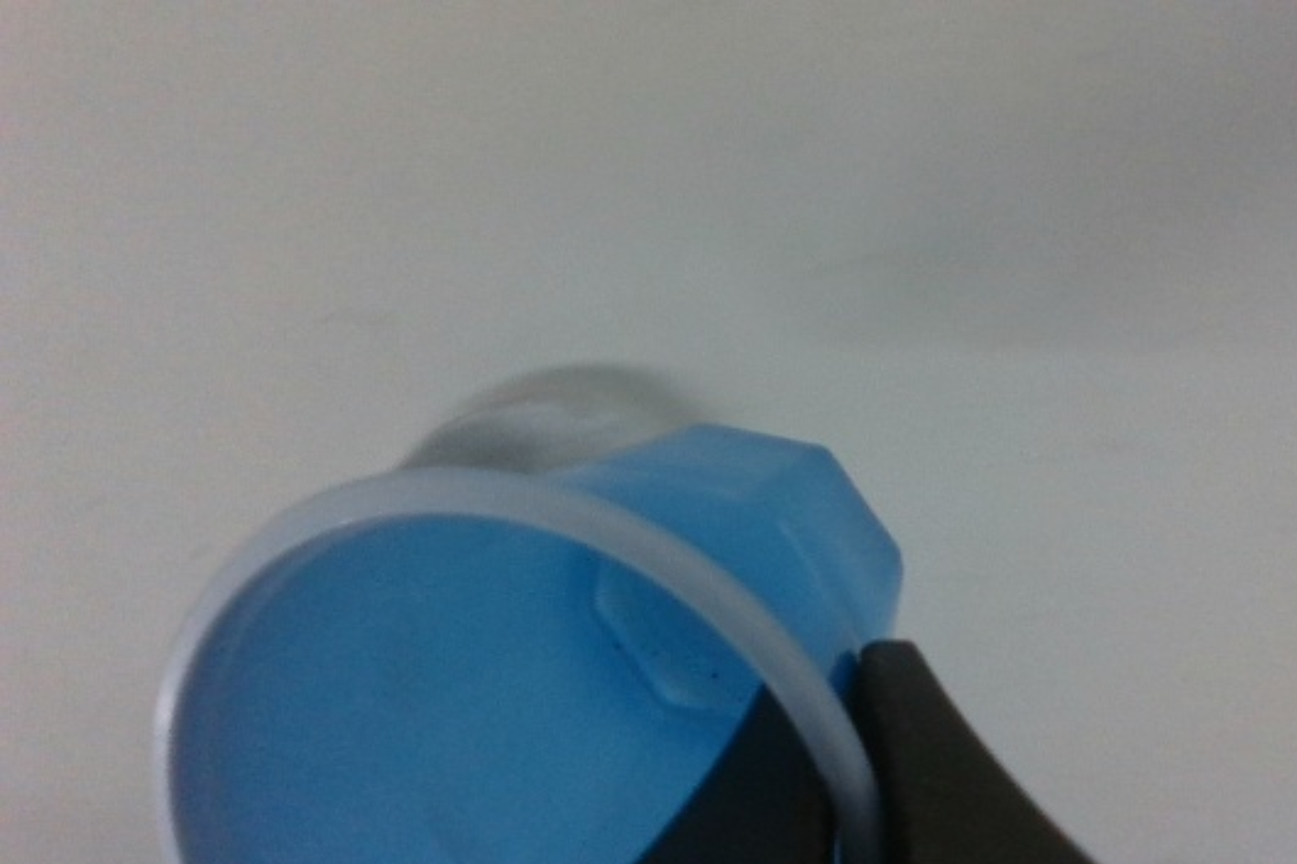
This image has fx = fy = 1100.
### How far does the mat extend at its longest? Tell me briefly.
Somewhere around 6.4 cm.

### The mat or the cup: which one is nearer the camera? Tell me briefly.
The cup is closest.

### How wide is the mat, so I know how far to open the claw? Tell me briefly.
2.2 cm or so.

